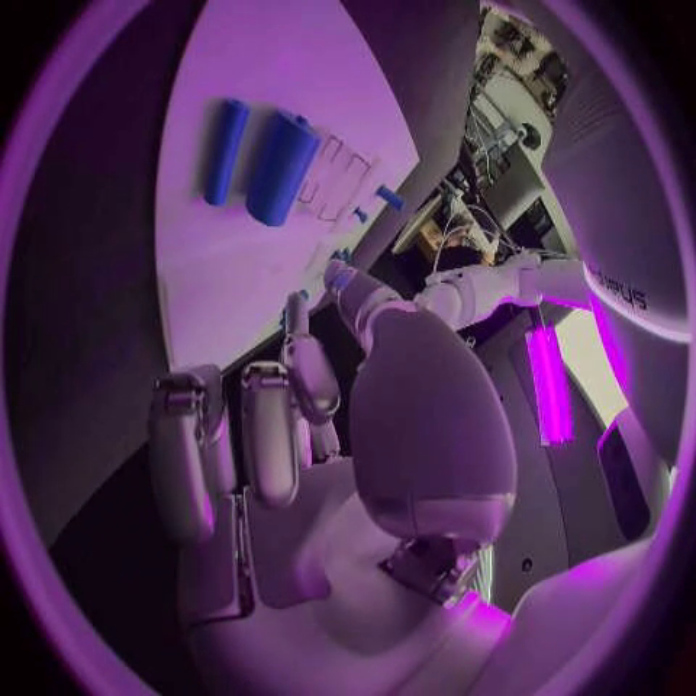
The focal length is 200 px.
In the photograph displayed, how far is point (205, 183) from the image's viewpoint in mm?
83

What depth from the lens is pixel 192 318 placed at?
0.506ft

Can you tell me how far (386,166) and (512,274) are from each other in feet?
1.297

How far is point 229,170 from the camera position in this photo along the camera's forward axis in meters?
0.079

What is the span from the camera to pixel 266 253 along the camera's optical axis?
186 mm

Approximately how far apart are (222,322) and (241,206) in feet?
0.417

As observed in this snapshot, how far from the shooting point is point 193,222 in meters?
0.094

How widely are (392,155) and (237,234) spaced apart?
0.223m

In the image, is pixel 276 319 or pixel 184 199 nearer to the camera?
pixel 184 199

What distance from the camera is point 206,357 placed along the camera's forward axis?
22.9cm

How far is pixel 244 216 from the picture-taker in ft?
0.420

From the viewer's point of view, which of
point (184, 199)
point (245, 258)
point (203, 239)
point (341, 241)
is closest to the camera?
point (184, 199)

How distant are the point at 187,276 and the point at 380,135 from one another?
0.727ft

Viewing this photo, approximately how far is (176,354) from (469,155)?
2.974 ft

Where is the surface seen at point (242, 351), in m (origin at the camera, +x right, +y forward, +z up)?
(-0.184, 0.334, -0.007)

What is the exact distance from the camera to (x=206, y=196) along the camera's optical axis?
3.16 inches

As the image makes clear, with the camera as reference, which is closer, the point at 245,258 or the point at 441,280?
the point at 245,258

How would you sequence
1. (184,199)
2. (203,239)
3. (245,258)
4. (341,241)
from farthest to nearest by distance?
(341,241) > (245,258) > (203,239) > (184,199)

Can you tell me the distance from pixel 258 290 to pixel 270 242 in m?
0.065

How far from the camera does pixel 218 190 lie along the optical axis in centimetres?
8.1

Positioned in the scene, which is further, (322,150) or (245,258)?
(245,258)

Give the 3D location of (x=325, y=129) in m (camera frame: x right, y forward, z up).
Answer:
(-0.013, 0.118, 0.138)

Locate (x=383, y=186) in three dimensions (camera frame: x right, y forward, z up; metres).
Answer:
(0.062, 0.255, 0.195)
